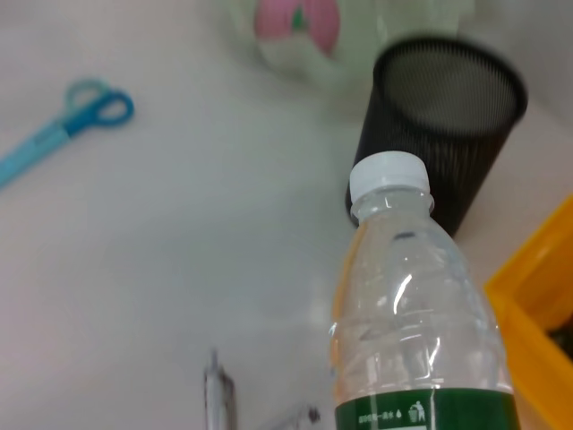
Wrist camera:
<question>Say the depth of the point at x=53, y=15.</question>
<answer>Estimated at 46.1 cm.</answer>
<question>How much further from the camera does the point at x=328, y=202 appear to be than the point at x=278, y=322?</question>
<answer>5.8 cm farther.</answer>
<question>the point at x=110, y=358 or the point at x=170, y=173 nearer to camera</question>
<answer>The point at x=110, y=358 is closer.</answer>
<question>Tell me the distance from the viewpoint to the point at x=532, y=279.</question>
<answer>The depth is 26.9 cm.</answer>
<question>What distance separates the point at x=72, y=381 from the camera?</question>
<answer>Somewhere near 27.8 cm.</answer>
